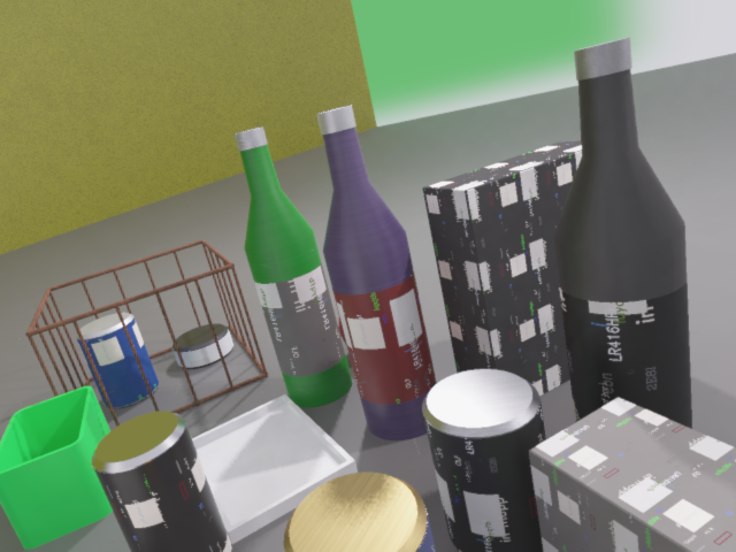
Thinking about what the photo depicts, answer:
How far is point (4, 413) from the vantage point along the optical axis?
2.427 ft

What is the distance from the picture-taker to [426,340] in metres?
0.492

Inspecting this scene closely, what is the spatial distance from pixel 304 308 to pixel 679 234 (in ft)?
1.110

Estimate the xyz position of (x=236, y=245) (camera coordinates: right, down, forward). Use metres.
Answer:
(-0.374, -0.086, 1.480)

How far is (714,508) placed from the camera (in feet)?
0.819

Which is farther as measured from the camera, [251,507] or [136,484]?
[251,507]

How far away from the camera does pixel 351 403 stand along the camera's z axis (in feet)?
1.890

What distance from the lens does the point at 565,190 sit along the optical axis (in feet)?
1.587

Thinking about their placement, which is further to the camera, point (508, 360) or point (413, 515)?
point (508, 360)

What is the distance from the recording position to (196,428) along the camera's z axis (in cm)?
59.2

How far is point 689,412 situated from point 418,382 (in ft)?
0.670

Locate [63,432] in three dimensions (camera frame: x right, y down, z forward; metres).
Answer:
(-0.337, 0.174, 0.565)

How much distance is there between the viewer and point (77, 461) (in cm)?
45.5

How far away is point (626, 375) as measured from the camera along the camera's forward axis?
355mm

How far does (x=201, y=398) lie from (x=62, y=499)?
0.215m

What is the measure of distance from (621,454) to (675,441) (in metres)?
0.030

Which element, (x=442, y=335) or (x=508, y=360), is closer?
(x=508, y=360)
